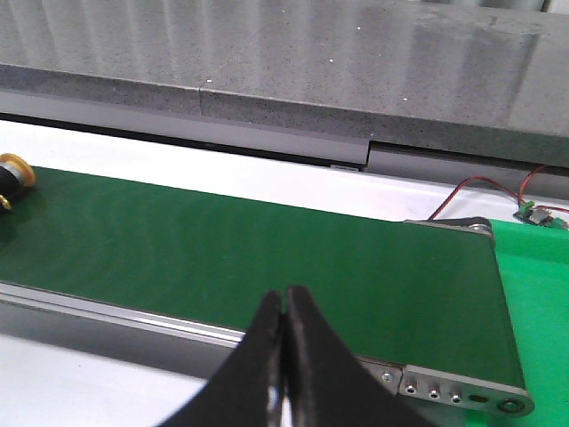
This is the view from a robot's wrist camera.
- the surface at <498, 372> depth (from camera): 0.288 m
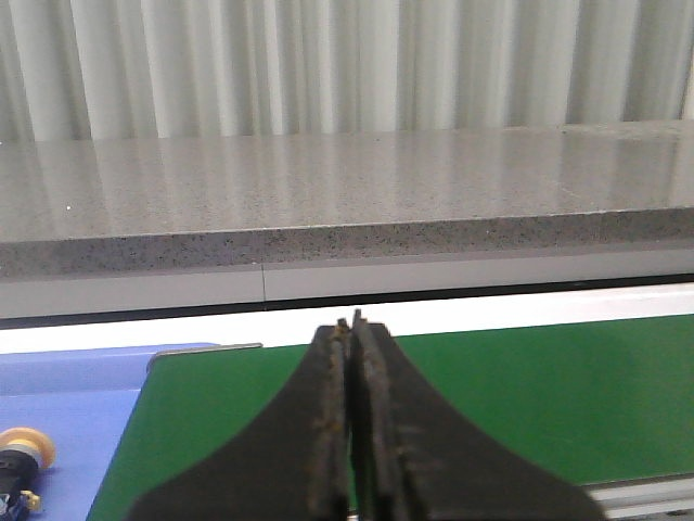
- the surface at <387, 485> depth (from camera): 0.070 m
